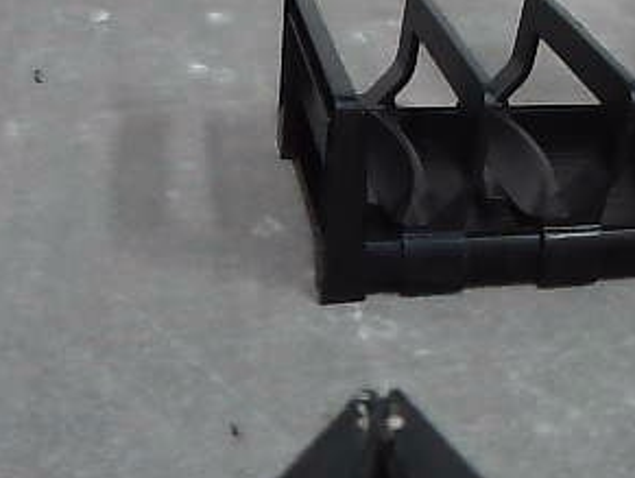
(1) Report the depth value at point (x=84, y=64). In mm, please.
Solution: Approximately 494 millimetres.
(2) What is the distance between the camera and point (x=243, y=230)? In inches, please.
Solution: Approximately 15.0 inches.
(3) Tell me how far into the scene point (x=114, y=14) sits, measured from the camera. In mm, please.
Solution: Approximately 551 millimetres.
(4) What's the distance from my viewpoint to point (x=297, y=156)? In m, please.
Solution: Approximately 0.426 metres.
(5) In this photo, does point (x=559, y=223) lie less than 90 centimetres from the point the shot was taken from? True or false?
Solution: True.
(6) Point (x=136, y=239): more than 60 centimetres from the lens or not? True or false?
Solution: False.
